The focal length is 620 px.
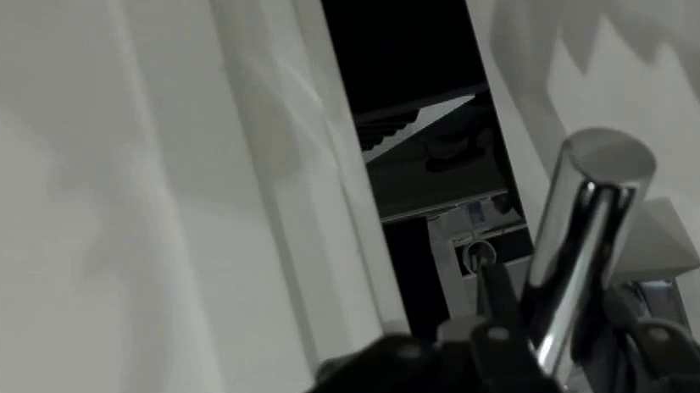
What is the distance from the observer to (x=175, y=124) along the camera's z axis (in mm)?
221

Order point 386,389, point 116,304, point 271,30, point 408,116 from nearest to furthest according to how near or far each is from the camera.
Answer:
point 386,389 → point 116,304 → point 271,30 → point 408,116

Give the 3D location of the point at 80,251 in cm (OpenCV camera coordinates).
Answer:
(-8.4, 1.8, 20.8)

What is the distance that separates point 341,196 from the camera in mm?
236

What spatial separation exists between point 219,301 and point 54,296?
0.160 feet

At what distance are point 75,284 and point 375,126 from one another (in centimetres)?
49.7

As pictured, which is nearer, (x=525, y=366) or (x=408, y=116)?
(x=525, y=366)

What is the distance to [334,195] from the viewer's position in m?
0.235

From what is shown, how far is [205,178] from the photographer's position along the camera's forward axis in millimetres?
220

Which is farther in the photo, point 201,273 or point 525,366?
point 201,273

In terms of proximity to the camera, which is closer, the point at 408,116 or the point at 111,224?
the point at 111,224

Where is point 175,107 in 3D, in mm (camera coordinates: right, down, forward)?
(-58, -30, 222)

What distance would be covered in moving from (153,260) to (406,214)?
275.1 centimetres

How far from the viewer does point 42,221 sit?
0.679 ft

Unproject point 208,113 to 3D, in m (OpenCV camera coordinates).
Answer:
(-0.048, -0.028, 0.224)

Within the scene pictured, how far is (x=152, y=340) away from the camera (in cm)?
20.7

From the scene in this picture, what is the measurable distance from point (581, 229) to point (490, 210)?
334.9 cm

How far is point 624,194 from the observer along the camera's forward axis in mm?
125

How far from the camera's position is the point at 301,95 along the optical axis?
23.7cm

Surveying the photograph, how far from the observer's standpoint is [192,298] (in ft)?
0.695

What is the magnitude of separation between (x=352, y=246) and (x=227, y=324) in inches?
2.09

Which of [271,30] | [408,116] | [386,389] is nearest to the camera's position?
[386,389]
